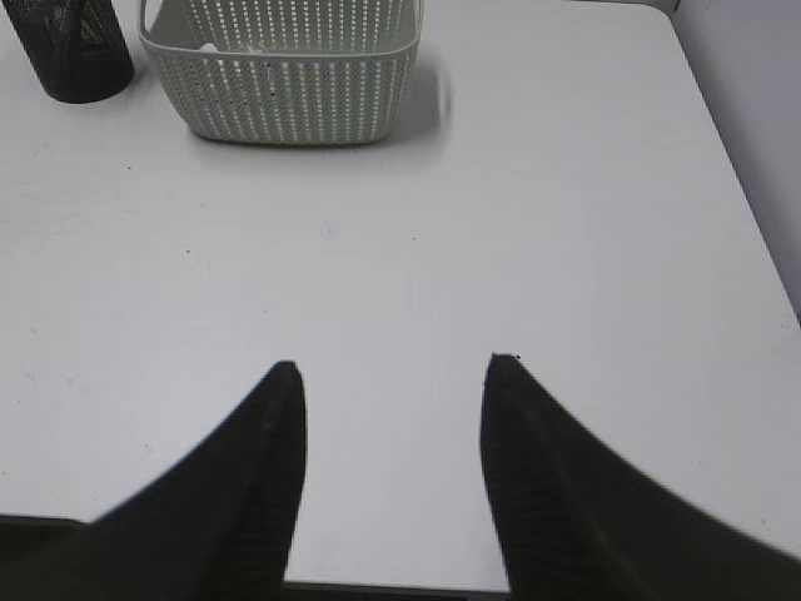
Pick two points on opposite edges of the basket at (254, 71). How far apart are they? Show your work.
Real span ≈ 18.2 cm
Opposite edges: (158, 72), (411, 72)
Apparent span = 411 - 158 = 253 px
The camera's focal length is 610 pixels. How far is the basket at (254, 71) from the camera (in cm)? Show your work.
Depth = focal length * real span / apparent span = 610 * 18.2 / 253 = 43.9 cm
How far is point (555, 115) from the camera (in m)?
0.534
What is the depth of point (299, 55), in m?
0.422
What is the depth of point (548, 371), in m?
0.378
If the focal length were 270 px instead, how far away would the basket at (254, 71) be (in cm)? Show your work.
Depth = focal length * real span / apparent span = 270 * 18.2 / 253 = 19.4 cm
